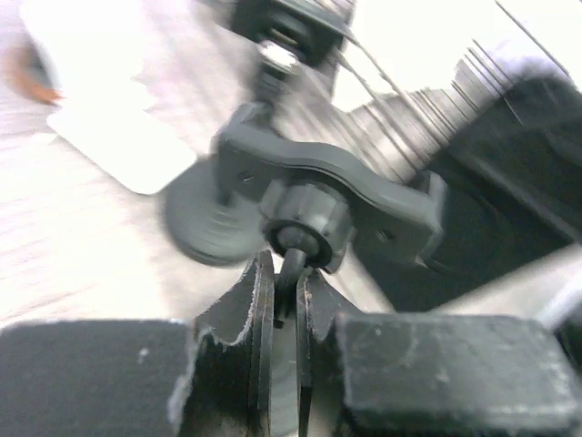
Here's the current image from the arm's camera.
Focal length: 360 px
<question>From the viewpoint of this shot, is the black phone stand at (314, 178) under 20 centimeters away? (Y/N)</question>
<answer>Y</answer>
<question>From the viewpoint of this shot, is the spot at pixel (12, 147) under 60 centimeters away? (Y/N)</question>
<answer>Y</answer>
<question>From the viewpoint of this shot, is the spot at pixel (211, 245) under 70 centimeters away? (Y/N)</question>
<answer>Y</answer>
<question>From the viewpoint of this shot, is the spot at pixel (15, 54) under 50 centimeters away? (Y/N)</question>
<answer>Y</answer>
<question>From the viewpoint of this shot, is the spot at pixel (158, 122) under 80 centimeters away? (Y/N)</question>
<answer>Y</answer>
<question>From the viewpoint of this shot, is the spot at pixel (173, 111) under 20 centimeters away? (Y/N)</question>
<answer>N</answer>
